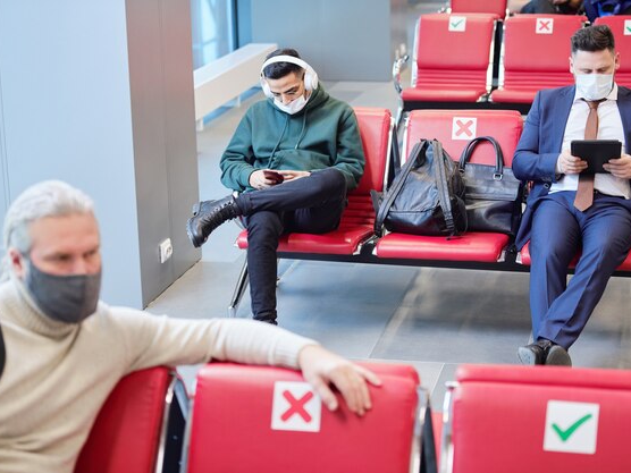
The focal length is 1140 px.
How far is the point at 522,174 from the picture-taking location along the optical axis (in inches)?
181

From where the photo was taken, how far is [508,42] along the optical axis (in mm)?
7141

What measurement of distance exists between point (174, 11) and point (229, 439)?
3395 millimetres

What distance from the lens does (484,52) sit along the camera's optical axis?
7306 millimetres

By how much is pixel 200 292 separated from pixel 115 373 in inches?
118

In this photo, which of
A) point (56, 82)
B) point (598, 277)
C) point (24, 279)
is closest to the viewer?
point (24, 279)

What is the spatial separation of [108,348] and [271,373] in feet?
1.12

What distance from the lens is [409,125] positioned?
5091 millimetres

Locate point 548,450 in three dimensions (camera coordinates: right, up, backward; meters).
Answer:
(0.46, -0.42, -2.24)

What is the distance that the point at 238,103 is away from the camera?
10.3 meters

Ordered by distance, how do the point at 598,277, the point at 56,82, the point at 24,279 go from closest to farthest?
the point at 24,279
the point at 598,277
the point at 56,82

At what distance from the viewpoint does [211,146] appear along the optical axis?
8.57m

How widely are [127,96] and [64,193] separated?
9.10 feet

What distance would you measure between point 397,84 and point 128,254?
3.00 metres

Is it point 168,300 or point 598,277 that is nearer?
point 598,277

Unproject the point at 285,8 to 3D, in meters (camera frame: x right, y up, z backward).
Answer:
(-0.30, 2.25, -11.28)

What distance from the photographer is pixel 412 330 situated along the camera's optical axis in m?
4.83

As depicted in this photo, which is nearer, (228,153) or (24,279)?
(24,279)

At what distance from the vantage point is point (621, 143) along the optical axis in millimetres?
4345

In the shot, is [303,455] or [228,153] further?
[228,153]

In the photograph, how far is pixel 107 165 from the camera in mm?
5049

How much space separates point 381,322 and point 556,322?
981mm

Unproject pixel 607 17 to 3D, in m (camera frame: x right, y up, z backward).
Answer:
(1.84, 1.38, -7.17)
